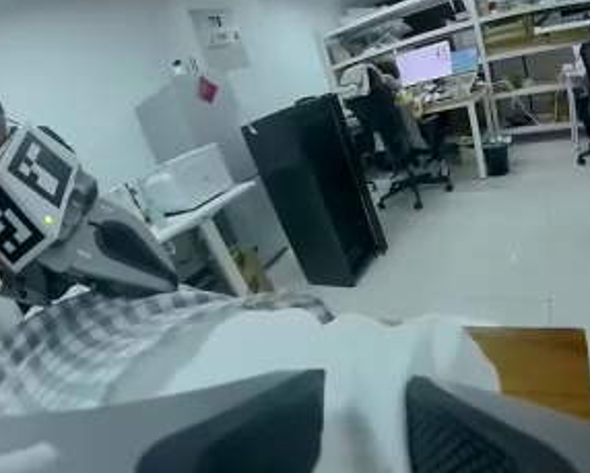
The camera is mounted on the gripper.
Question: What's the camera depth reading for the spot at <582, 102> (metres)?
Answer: 1.57 m

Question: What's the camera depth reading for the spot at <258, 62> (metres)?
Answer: 2.76 m

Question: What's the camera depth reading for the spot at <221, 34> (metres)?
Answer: 2.44 m

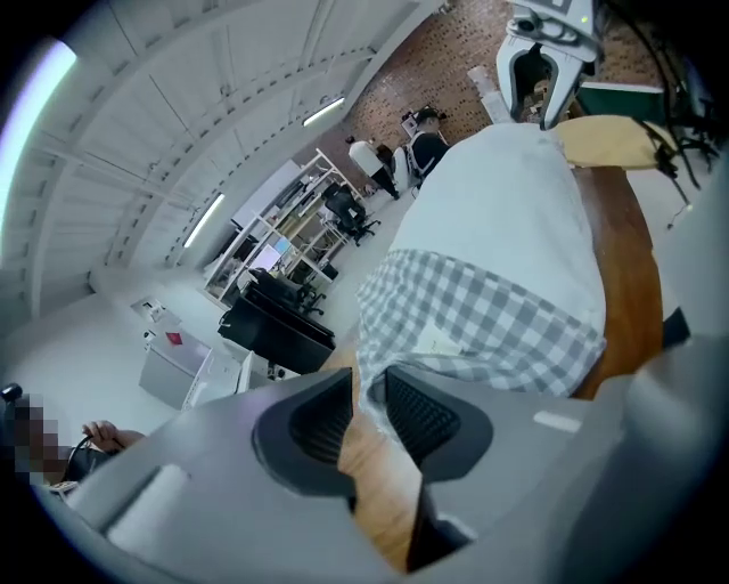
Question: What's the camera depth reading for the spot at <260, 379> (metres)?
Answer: 1.61 m

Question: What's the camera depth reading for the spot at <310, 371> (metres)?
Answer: 1.42 m

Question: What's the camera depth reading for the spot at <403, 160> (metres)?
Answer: 1.37 m

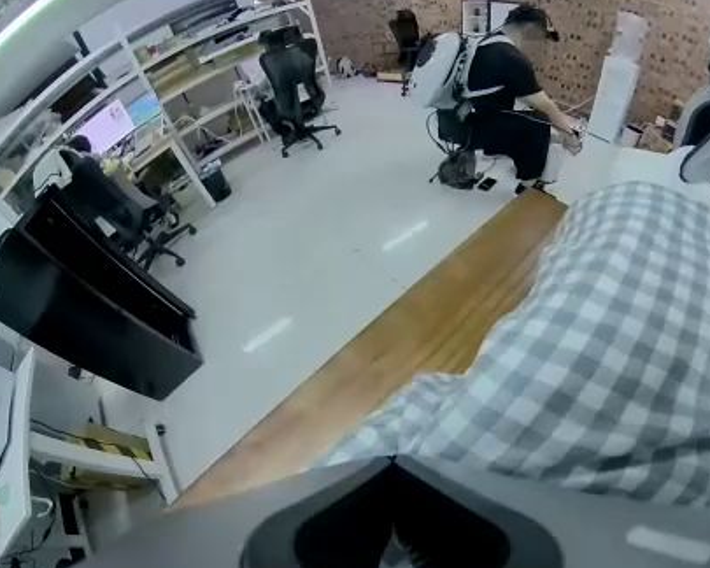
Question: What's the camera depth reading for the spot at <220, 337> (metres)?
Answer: 1.32 m

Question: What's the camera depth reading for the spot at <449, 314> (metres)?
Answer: 0.33 m

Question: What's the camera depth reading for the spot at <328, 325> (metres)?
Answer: 1.22 m

